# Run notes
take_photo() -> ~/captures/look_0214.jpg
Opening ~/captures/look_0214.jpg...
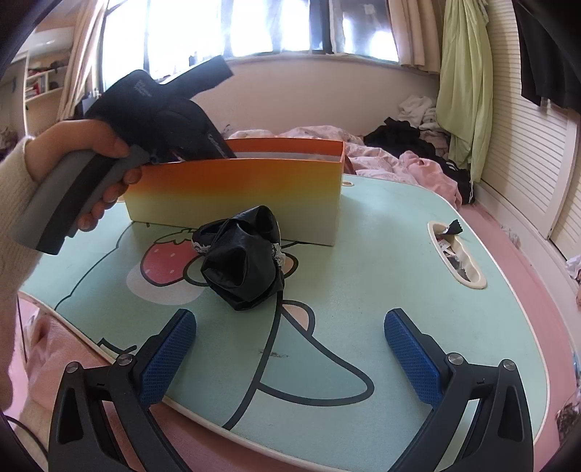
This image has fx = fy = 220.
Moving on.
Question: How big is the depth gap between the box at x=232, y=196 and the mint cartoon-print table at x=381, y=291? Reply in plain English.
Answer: Roughly 2.9 centimeters.

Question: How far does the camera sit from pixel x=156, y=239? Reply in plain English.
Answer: Maybe 19.4 centimeters.

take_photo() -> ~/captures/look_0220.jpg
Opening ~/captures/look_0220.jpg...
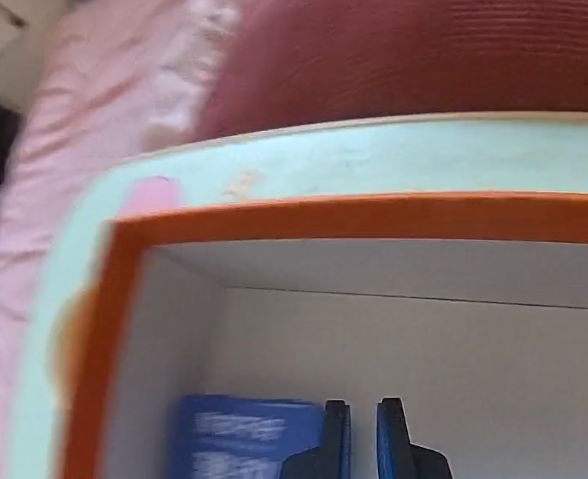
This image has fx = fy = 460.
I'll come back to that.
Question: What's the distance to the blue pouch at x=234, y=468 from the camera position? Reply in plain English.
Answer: 13.8 centimeters.

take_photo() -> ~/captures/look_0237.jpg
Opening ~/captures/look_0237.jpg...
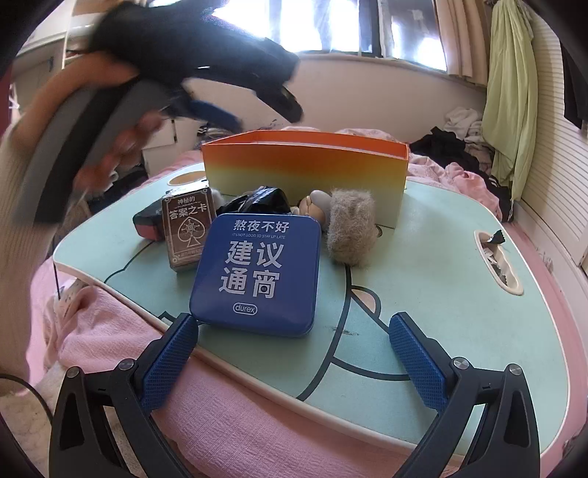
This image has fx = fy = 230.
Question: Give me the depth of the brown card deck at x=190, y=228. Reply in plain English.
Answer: Depth: 15.0 centimeters.

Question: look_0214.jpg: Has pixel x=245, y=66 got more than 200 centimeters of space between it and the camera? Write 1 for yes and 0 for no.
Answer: 0

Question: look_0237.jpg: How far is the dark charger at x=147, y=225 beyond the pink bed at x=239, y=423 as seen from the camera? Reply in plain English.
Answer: Looks like 10.1 centimeters.

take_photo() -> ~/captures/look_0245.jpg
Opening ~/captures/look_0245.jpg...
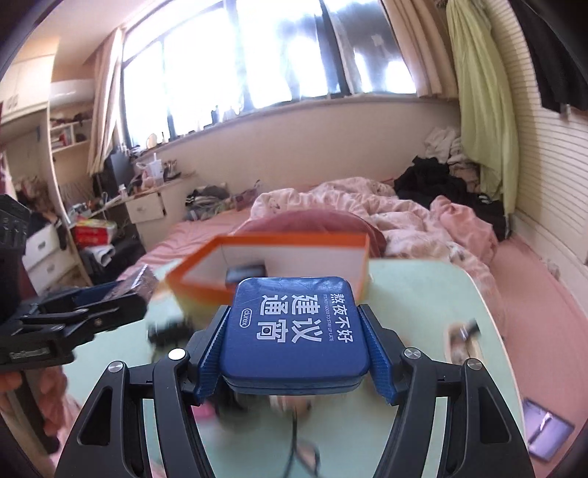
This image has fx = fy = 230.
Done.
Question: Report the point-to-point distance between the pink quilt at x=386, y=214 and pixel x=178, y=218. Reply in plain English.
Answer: ~127.1 centimeters

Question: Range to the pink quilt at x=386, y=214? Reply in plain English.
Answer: That's 63.0 centimeters.

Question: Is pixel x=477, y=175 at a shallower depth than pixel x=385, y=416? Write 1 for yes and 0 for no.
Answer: 0

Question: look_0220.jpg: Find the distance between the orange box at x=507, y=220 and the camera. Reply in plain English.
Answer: The orange box at x=507, y=220 sits about 8.8 centimeters away.

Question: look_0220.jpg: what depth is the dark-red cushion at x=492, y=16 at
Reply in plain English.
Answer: It's about 15.1 centimeters away.

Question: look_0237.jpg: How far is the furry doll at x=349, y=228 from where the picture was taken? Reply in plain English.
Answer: Roughly 15.0 centimeters from the viewpoint.

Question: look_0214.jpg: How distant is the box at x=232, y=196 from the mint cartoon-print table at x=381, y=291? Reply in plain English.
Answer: I get 13.6 centimeters.

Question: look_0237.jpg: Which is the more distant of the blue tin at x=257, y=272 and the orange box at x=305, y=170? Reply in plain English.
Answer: The orange box.

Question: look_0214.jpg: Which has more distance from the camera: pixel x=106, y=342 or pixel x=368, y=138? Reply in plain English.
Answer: Pixel x=368, y=138 is deeper.

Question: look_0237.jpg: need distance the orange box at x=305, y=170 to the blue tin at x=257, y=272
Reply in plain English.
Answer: It comes to 13.8 centimeters.

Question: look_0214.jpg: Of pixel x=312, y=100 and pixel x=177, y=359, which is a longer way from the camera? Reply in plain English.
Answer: Pixel x=312, y=100 is farther.

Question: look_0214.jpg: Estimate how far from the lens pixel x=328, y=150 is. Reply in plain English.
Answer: 27.0 centimeters, roughly.

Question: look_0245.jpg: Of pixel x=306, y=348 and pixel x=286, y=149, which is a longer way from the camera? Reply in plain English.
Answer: Pixel x=286, y=149 is deeper.

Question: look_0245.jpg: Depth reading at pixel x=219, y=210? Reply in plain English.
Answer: Looks like 142.3 centimeters.

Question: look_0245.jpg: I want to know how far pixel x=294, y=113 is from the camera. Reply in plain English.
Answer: I'd estimate 119.2 centimeters.

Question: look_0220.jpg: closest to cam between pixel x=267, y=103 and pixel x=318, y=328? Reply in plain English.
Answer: Pixel x=318, y=328, by the look of it.

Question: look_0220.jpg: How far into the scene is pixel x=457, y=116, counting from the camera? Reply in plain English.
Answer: Depth: 17.2 centimeters.

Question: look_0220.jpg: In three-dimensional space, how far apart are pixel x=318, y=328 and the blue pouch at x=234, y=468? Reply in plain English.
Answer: That's roughly 5.9 centimeters.

